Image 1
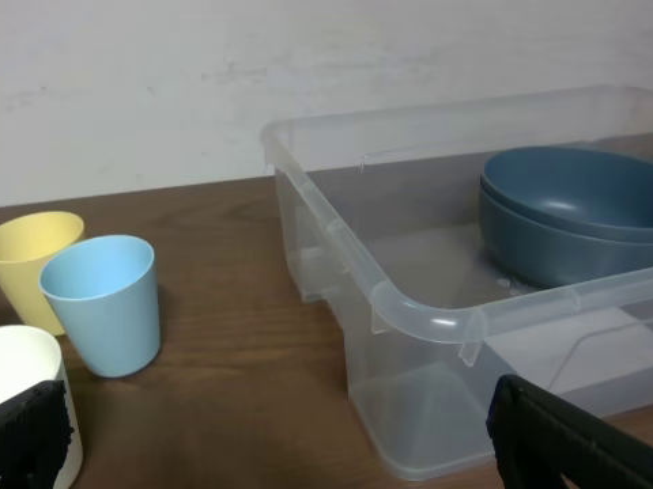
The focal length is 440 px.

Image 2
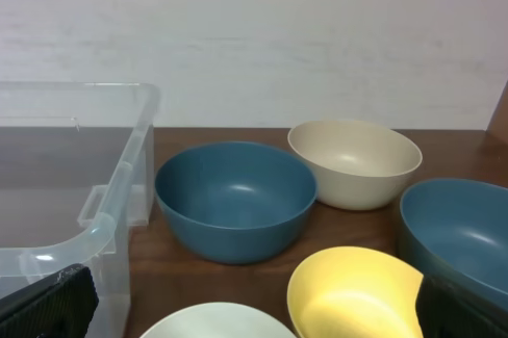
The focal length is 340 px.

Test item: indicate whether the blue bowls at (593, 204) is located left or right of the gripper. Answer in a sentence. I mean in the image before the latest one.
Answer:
For alignment with the blue bowls at (593, 204), the direction of travel is right.
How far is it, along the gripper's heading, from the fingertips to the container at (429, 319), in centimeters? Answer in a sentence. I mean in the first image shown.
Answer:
The fingertips would come level with the container at (429, 319) after a forward move of 6.6 cm.
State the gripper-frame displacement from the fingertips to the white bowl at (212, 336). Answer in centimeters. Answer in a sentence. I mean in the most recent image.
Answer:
To touch the white bowl at (212, 336), the robot must shift its gripper 2.7 cm to the left, 13.1 cm down and 9.5 cm forward.
